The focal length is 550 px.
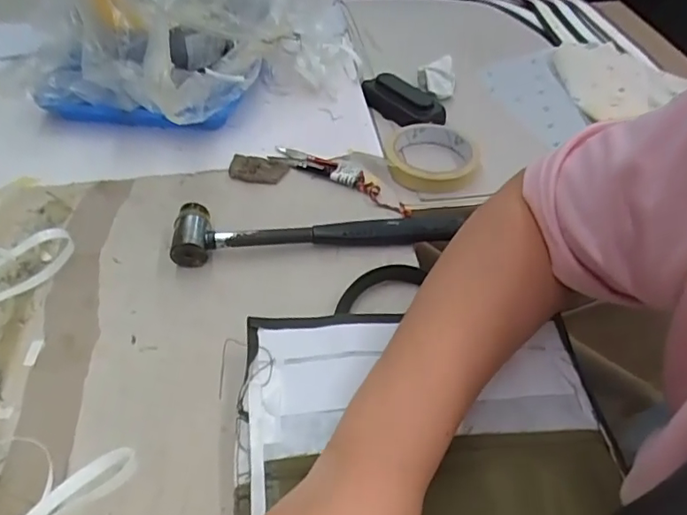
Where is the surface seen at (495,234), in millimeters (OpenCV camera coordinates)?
(94, -14, 341)

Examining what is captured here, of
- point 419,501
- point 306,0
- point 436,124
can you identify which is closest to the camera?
point 419,501

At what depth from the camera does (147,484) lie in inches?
13.16

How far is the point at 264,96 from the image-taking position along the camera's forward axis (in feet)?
2.065

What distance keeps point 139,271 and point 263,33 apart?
286 mm

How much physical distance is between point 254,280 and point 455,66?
1.364ft

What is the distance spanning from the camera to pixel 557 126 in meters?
0.620

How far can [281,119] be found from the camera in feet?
1.978

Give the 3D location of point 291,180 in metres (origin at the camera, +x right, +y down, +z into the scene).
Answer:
(-0.049, -0.074, 0.527)

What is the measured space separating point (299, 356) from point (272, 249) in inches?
4.63

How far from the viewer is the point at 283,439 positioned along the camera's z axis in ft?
1.103

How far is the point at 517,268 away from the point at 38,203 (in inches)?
16.93

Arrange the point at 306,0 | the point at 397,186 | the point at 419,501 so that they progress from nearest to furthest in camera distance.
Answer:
the point at 419,501
the point at 397,186
the point at 306,0

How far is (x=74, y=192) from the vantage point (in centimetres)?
51.9

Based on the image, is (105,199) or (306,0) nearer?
(105,199)

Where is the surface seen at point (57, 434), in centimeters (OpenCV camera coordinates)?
(-18.6, 11.5, 35.9)

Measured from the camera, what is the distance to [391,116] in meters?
0.631

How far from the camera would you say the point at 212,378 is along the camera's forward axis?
14.95 inches

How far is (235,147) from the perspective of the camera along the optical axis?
583 millimetres

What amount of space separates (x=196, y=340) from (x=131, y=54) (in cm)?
29.2

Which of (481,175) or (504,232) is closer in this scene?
(504,232)

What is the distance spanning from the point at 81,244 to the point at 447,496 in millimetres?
353

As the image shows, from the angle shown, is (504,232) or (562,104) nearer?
(504,232)
